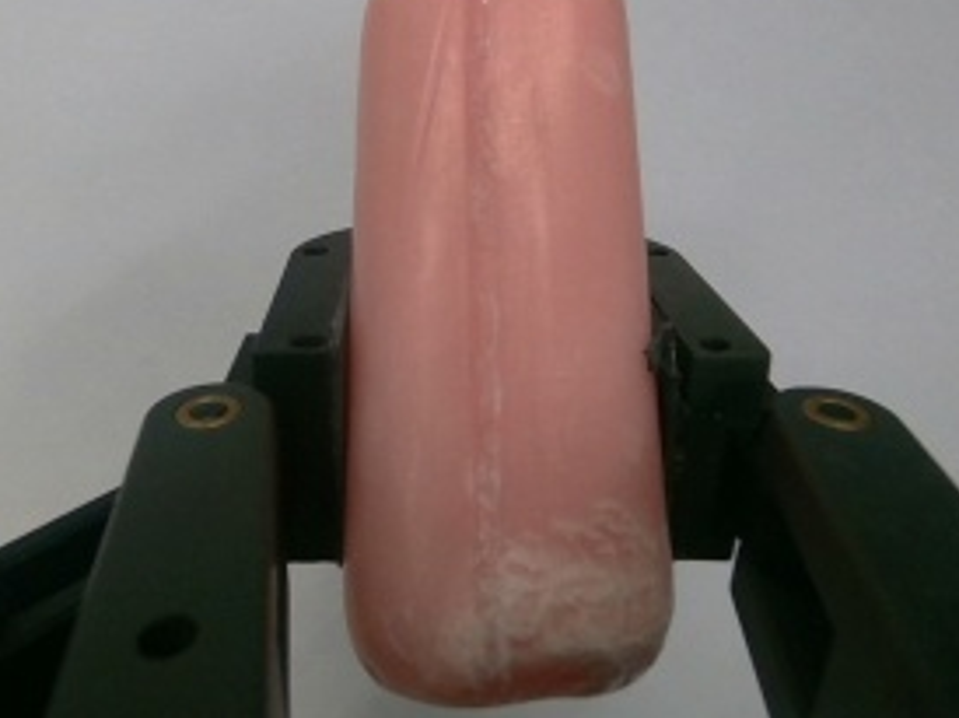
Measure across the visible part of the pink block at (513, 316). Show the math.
True size ≈ 3.3 cm
Edges: (351, 316), (645, 316)
Size in pixels = 645 − 351 = 294 px
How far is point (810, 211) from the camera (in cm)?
20.4
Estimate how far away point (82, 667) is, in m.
0.049
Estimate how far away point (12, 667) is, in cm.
6.1
